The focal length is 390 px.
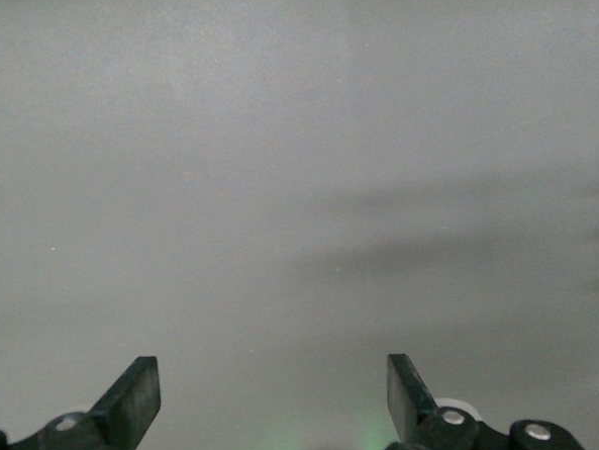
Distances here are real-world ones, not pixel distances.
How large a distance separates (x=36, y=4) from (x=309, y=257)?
0.450 meters

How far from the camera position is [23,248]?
0.540 metres

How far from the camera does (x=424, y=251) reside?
1.783 feet

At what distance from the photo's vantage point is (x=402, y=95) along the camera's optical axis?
488 millimetres

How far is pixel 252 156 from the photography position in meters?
0.508

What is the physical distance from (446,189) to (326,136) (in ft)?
0.576

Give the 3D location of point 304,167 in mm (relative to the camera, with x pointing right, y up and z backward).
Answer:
(7, 75, -512)

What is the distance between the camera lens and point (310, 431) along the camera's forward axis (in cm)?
62.6

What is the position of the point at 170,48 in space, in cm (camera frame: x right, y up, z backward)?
(-15.6, 21.3, -47.3)

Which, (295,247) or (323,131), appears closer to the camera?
(323,131)

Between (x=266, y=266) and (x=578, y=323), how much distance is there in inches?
18.51

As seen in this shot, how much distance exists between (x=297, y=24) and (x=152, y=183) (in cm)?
27.0

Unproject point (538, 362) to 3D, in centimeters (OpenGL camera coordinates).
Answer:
(36.8, -21.1, -59.2)

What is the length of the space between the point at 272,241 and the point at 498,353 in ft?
1.262

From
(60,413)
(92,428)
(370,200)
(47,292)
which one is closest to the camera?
(92,428)

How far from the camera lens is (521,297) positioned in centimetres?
56.3

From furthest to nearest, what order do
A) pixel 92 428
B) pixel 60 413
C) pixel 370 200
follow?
1. pixel 60 413
2. pixel 370 200
3. pixel 92 428

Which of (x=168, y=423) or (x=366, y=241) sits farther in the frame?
(x=168, y=423)

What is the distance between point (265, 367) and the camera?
593mm

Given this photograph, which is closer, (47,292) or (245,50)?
(245,50)

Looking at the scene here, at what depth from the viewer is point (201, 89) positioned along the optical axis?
1.593 feet

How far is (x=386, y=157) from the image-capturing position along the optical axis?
0.509 m

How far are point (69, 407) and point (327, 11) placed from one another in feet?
2.257
